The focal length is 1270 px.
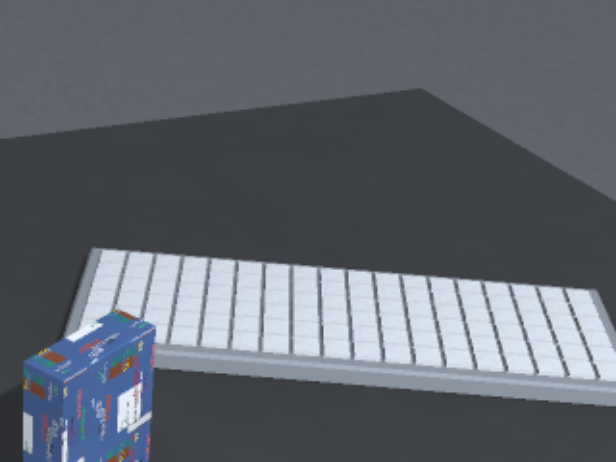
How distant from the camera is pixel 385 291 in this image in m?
0.863

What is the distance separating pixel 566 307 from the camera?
87.0 cm

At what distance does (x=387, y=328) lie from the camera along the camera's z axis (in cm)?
82.2

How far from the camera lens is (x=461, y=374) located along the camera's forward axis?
2.574 feet

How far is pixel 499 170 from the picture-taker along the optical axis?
1.119 m

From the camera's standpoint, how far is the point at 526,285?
89.1 centimetres

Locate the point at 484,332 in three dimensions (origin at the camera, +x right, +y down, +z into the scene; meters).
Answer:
(0.114, 0.065, 0.828)

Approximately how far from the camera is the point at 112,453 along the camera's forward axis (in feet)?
2.145

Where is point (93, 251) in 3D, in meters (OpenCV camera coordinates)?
(-0.150, 0.014, 0.880)

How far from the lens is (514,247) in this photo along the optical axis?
3.227 ft

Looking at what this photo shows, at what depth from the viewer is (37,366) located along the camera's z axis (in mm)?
605
